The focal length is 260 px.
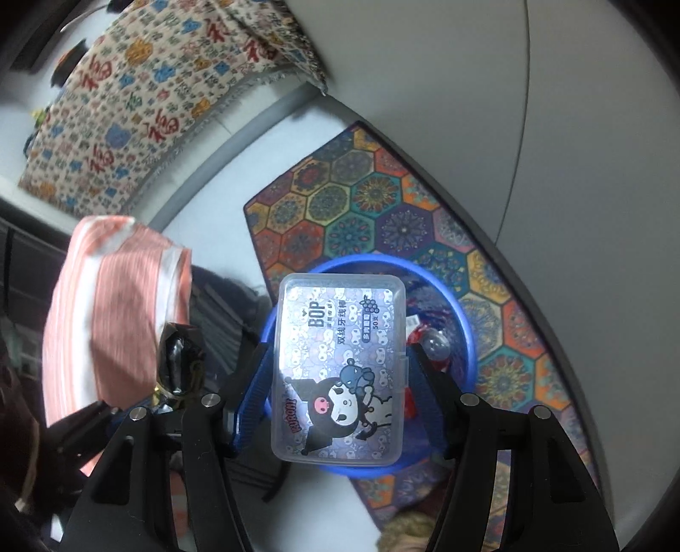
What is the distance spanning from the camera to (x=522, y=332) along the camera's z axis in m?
0.374

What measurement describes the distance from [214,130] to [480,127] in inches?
35.33

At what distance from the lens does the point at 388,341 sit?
9.6cm

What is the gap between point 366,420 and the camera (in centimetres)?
9.1

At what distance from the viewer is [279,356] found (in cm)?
10.1

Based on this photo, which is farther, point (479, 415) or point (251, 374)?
point (251, 374)

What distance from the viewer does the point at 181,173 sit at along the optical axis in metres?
0.822

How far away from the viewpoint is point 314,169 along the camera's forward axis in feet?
2.330

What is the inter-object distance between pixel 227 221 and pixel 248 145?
35.0cm

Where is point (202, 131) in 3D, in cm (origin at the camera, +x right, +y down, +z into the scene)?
(-48.0, -53.1, 73.1)

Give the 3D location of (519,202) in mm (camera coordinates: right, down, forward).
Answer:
(202, -85, 226)

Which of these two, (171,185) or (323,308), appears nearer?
(323,308)

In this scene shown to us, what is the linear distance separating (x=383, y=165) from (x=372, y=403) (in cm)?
63.3

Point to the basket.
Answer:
(467,336)

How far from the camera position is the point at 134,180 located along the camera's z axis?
0.702 metres

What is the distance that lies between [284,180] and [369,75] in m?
0.466

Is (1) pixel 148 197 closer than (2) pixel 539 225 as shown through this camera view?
No

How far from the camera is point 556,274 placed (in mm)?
223
